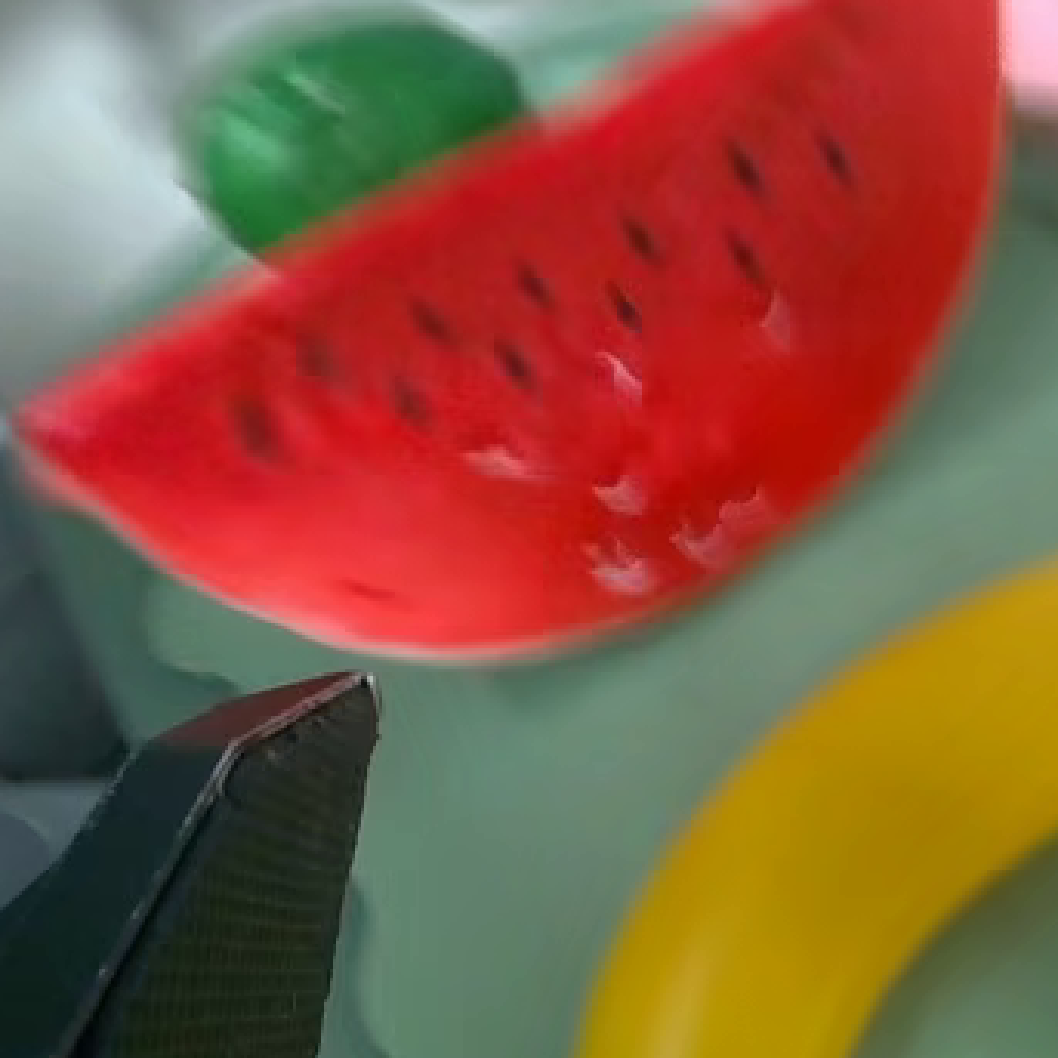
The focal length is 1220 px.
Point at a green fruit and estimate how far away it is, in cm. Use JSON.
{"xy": [337, 112], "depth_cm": 23.2}
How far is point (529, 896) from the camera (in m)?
0.18
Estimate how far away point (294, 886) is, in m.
0.08
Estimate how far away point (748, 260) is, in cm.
18.3
